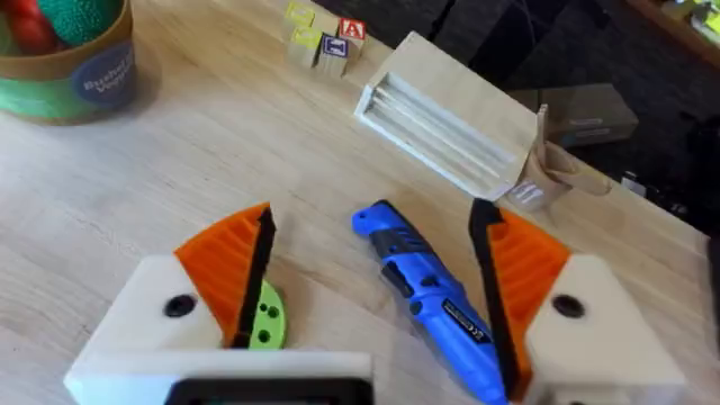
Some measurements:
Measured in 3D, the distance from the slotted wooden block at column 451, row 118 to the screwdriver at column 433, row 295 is 19.6 cm.
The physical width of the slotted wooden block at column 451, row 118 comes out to 12.1 cm.
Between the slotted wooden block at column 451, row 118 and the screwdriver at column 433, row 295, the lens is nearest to the screwdriver.
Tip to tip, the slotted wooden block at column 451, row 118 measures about 18.4 cm.
